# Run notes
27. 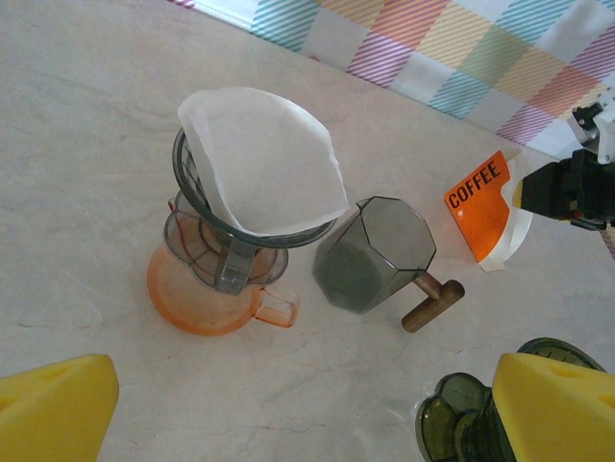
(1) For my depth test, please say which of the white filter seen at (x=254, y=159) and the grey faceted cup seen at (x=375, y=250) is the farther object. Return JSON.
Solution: {"value": "grey faceted cup"}
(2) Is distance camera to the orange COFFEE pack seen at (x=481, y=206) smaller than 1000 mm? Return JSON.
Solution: {"value": true}
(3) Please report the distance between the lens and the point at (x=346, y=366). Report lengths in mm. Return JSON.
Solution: {"value_mm": 363}
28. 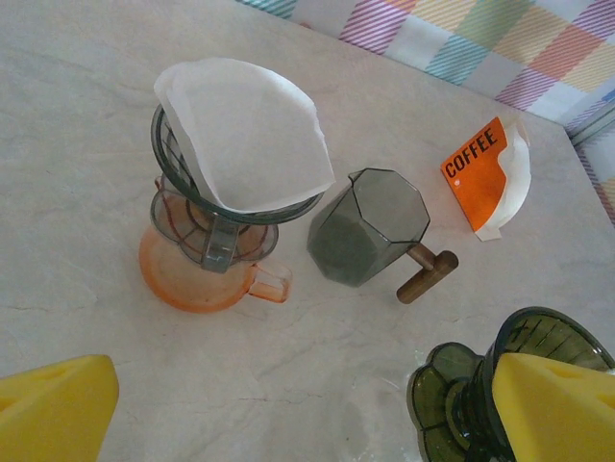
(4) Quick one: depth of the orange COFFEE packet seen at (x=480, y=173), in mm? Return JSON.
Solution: {"value_mm": 504}
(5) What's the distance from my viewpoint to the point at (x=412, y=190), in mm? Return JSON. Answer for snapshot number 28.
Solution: {"value_mm": 365}
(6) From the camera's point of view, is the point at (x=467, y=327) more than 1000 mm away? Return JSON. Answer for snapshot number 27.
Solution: {"value": false}
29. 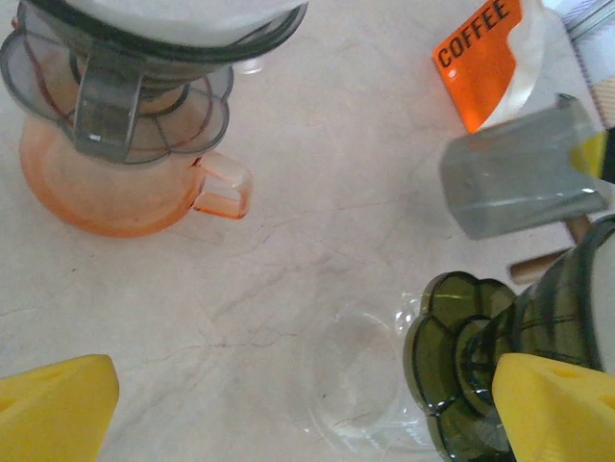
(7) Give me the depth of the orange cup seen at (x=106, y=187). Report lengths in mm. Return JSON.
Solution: {"value_mm": 236}
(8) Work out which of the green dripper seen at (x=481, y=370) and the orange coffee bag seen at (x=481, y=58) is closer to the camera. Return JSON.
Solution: {"value": "green dripper"}
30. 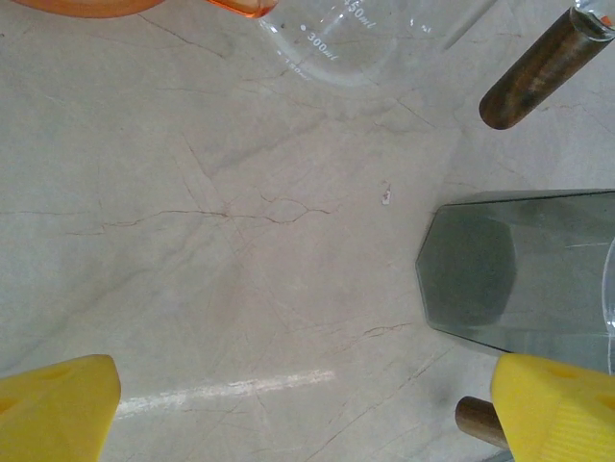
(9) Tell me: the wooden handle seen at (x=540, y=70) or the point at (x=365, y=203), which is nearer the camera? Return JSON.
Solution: {"value": "wooden handle seen at (x=540, y=70)"}
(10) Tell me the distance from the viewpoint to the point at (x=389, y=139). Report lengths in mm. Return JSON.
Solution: {"value_mm": 202}
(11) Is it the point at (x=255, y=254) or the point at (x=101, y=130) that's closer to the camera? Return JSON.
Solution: {"value": "point at (x=101, y=130)"}
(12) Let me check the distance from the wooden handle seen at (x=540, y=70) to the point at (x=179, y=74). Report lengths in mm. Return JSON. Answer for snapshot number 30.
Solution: {"value_mm": 149}
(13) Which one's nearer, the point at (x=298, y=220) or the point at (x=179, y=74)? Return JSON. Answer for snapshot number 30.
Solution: {"value": "point at (x=179, y=74)"}
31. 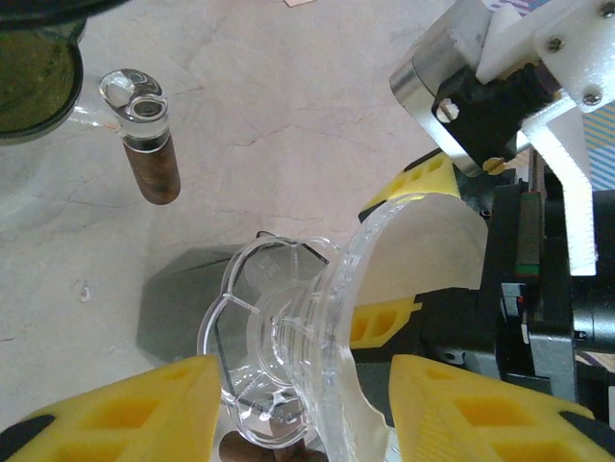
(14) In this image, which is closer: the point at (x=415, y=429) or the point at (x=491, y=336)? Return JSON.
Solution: {"value": "point at (x=415, y=429)"}
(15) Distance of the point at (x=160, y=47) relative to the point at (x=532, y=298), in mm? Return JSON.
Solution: {"value_mm": 265}
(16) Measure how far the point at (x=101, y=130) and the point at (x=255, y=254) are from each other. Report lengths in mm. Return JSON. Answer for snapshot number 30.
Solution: {"value_mm": 78}
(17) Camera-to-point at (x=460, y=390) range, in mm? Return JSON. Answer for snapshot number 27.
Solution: {"value_mm": 258}
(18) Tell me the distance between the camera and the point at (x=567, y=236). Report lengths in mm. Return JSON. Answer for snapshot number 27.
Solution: {"value_mm": 676}
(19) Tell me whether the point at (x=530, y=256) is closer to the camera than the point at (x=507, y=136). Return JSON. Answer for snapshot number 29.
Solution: {"value": false}
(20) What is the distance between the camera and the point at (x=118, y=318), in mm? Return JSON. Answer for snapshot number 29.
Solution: {"value_mm": 218}
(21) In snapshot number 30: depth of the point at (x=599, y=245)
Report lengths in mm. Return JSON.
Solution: {"value_mm": 137}
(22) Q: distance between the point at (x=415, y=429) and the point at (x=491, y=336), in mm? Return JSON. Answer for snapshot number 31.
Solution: {"value_mm": 38}
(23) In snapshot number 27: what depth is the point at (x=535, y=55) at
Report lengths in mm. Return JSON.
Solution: {"value_mm": 635}
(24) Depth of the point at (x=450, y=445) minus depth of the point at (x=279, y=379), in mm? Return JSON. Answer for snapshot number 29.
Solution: {"value_mm": -91}
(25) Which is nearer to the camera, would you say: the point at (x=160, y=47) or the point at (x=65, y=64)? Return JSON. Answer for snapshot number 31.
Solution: {"value": "point at (x=65, y=64)"}
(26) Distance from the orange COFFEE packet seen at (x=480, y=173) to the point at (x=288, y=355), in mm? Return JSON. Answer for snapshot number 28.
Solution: {"value_mm": 356}
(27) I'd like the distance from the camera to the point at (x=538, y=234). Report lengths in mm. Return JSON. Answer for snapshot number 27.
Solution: {"value_mm": 638}
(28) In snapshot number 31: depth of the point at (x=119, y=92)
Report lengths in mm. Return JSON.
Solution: {"value_mm": 129}
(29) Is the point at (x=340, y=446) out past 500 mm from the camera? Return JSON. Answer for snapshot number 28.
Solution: {"value": false}
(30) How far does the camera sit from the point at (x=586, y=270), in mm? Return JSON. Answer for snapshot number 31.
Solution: {"value_mm": 112}
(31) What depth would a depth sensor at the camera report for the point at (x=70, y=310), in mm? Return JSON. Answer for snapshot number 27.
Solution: {"value_mm": 290}
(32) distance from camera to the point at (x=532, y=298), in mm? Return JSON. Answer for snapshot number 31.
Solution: {"value_mm": 104}
